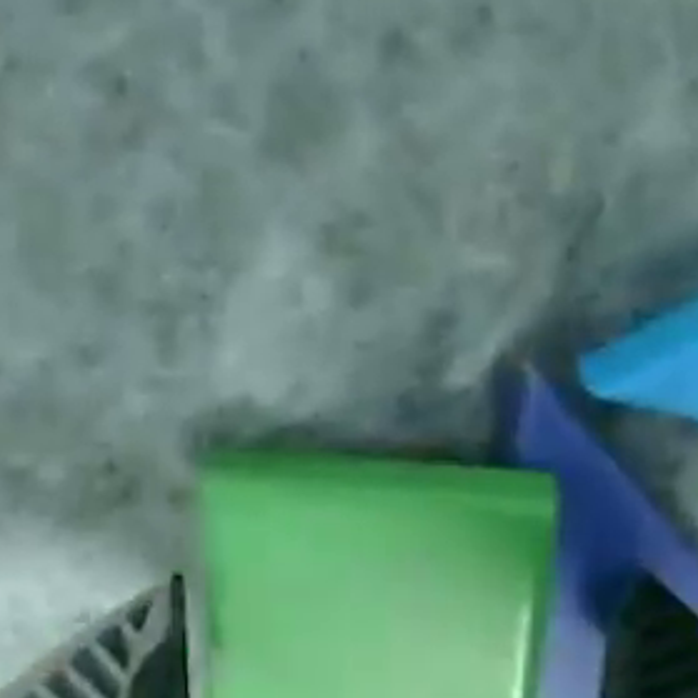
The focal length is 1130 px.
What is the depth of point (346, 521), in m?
0.113
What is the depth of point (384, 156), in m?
0.103
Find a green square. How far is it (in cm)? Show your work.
Pixel: (374, 589)
Endpoints: (203, 604), (542, 631)
Size in the image = √((542 - 203)² + (631 - 604)²) = 340 px
Physical size ≈ 3.5 cm
Depth = focal length · physical size / size in the image = 1130 · 3.5 / 340 = 11.6 cm
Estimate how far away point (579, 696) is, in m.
0.133
